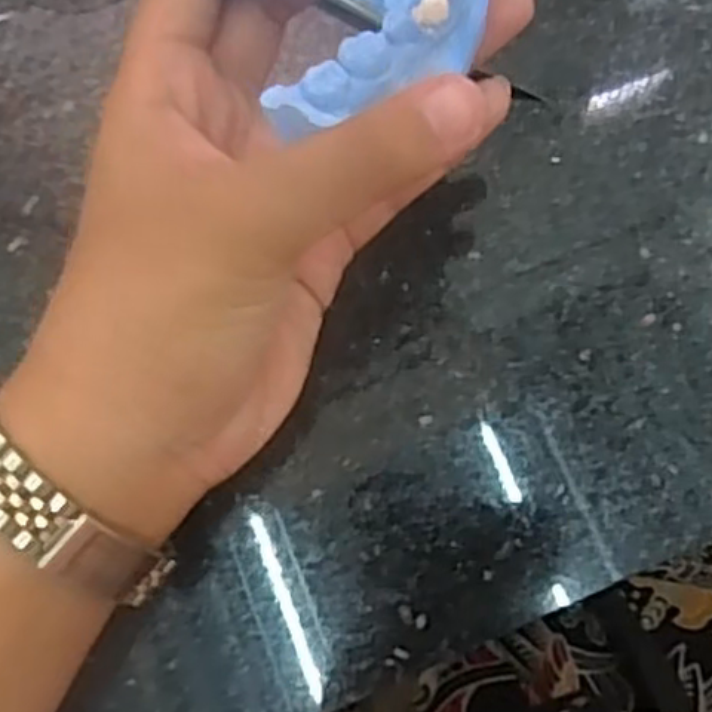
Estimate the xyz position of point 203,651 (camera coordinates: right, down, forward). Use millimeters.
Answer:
(-38, 75, 253)

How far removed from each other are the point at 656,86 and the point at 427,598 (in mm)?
160

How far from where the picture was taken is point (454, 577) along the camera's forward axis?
9.93 inches

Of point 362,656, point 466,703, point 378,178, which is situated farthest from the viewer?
point 466,703

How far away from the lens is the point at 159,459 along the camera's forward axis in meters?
0.206

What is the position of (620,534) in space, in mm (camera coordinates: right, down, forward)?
(70, 47, 252)

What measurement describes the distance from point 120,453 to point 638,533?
5.35 inches

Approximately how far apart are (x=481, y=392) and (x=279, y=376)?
0.061m

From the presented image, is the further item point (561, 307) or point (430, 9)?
point (561, 307)

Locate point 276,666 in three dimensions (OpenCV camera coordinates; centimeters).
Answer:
(-2.0, 7.8, 25.0)

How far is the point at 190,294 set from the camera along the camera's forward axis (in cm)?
18.7

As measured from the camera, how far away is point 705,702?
13.80 inches

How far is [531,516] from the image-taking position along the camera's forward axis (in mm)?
254

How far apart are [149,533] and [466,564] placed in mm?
84

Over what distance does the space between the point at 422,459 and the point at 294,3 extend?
0.408 ft

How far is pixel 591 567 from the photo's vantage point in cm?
25.0

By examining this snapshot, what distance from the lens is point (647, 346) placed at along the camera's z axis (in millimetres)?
261

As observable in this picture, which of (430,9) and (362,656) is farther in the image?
(362,656)

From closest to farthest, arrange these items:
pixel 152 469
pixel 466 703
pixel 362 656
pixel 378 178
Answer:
pixel 378 178 → pixel 152 469 → pixel 362 656 → pixel 466 703

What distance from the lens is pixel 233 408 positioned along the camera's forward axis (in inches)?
8.35

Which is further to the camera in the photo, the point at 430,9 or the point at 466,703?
the point at 466,703

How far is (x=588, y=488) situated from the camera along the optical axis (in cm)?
25.5

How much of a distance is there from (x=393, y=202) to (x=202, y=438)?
0.076m
